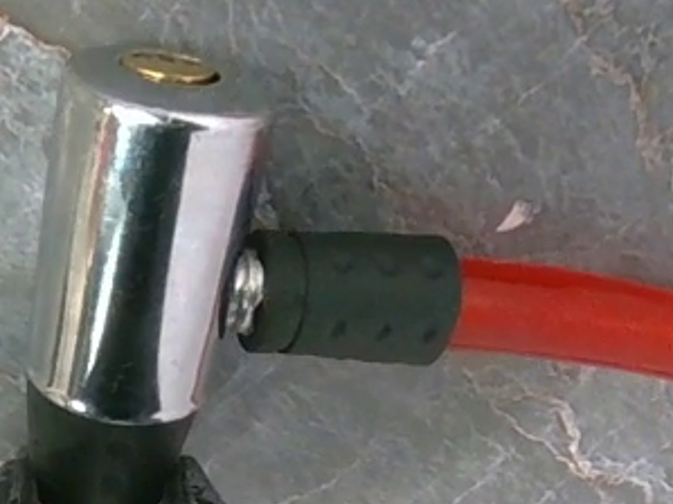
**Question:** How far back from the surface at (79, 246) is the surface at (381, 79) along the optical axis (inches)?
**Answer:** 0.9

**Question:** Which would the camera see as farther away: the surface at (617, 300) or the surface at (82, 131)?
**Answer:** surface at (617, 300)

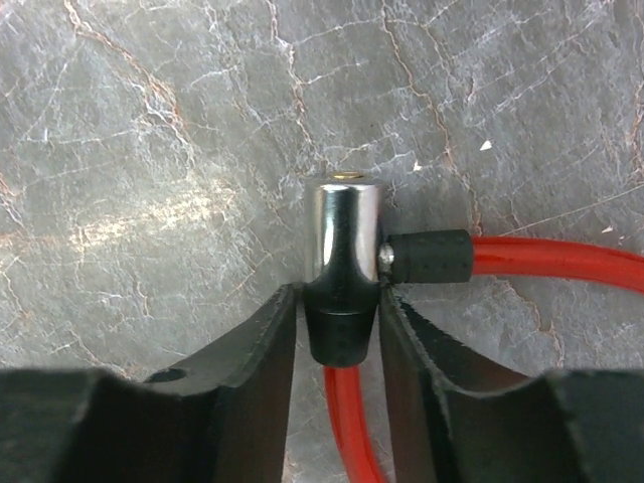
**Question:** How far back from the surface at (603, 65) is the surface at (363, 426) along the optical axis (inches)?
**Answer:** 1.3

**Question:** Which would the camera see as farther away: the surface at (405, 319) or the surface at (621, 164)?
**Answer:** surface at (621, 164)

